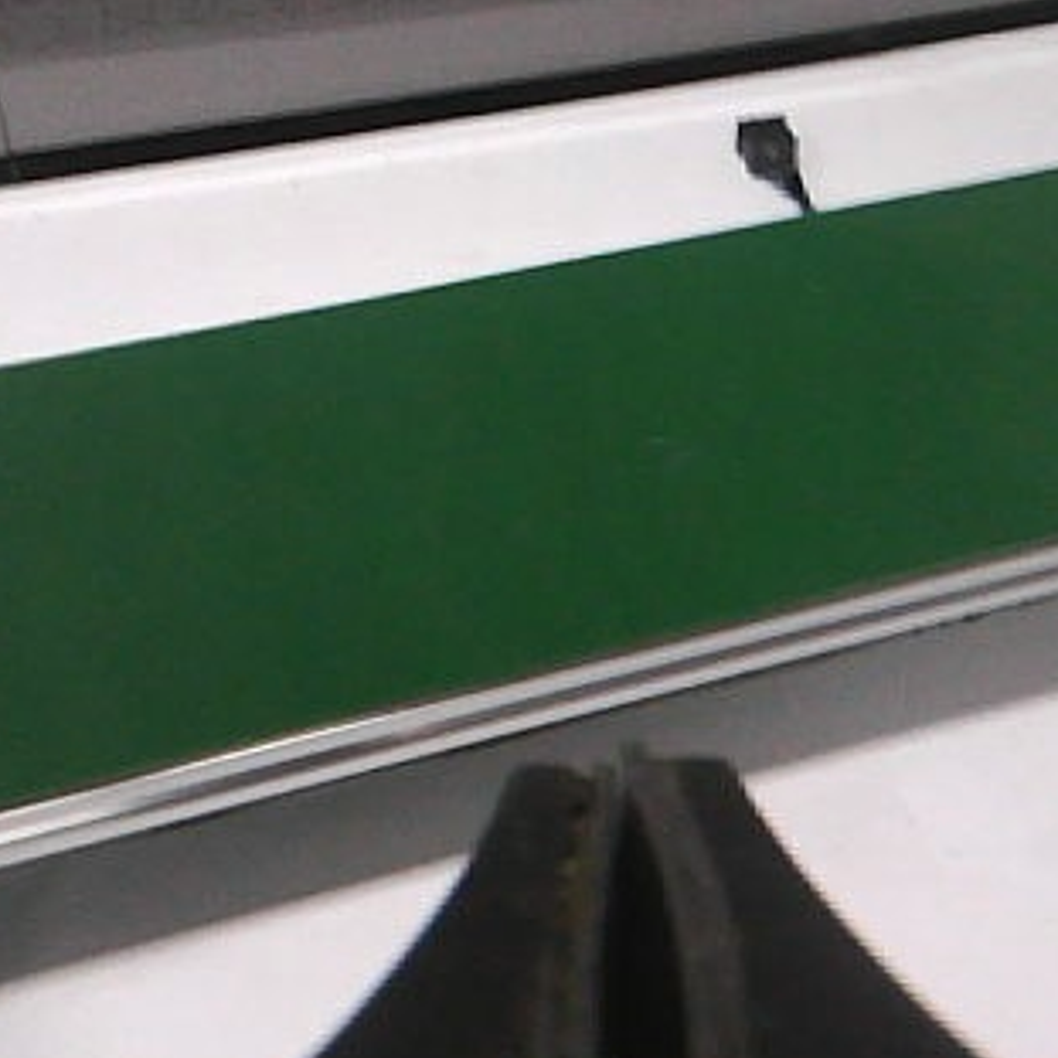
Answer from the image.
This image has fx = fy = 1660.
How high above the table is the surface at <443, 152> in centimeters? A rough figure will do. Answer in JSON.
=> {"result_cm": 0}
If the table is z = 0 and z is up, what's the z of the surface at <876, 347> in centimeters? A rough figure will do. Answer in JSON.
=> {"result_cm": 7}
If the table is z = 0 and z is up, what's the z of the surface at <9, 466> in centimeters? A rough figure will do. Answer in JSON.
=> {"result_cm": 7}
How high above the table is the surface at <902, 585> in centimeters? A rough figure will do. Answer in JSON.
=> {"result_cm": 7}
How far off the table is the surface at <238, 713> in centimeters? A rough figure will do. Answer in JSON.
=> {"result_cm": 7}
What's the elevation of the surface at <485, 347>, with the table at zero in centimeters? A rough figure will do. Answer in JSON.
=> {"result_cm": 7}
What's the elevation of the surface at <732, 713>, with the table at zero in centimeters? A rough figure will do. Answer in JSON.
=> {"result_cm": 0}
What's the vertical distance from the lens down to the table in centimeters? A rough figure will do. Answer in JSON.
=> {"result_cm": 40}
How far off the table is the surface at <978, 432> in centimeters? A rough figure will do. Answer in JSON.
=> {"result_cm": 7}
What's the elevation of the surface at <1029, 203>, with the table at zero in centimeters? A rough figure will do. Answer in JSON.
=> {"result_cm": 7}
